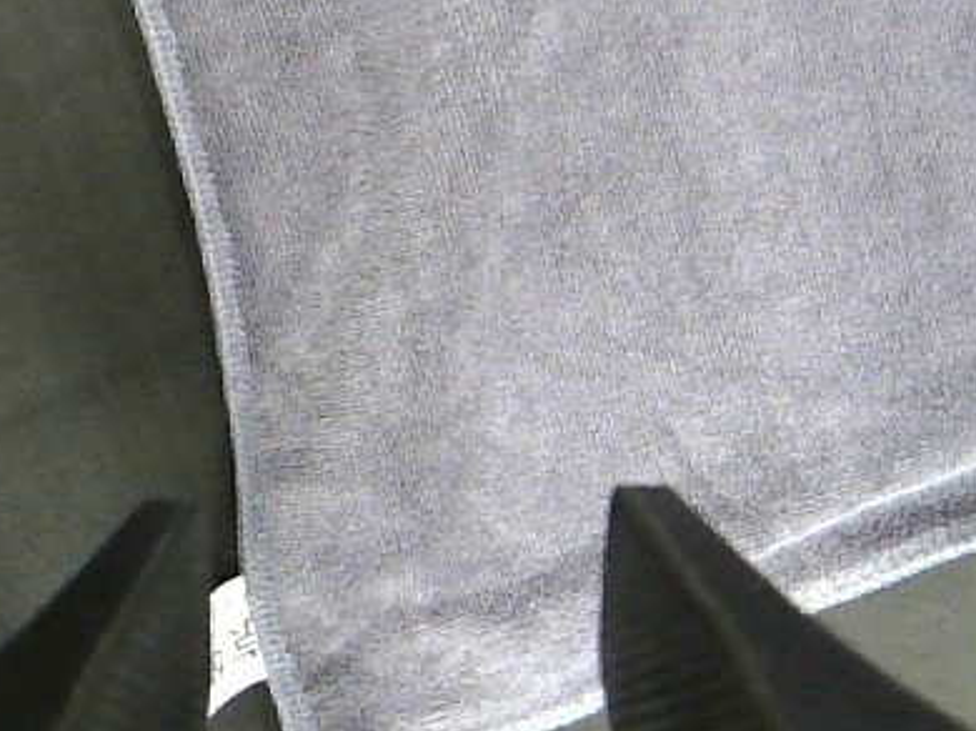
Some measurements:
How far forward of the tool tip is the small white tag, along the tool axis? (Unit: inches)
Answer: I'd say 4.6 inches.
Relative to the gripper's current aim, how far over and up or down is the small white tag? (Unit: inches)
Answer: Move 1.3 inches left and 4.0 inches down.
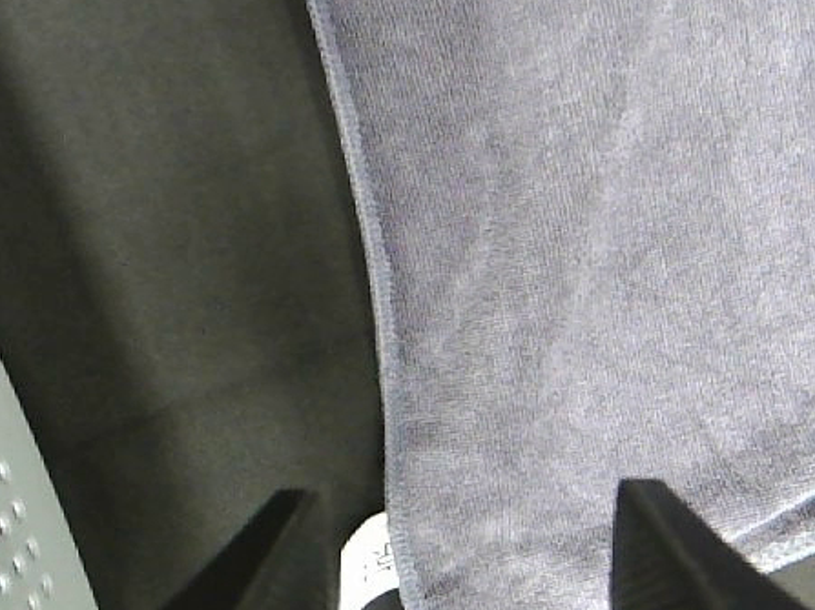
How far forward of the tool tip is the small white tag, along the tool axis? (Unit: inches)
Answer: I'd say 4.8 inches.
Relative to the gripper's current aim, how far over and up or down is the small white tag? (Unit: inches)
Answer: Move 1.0 inches left and 3.5 inches down.
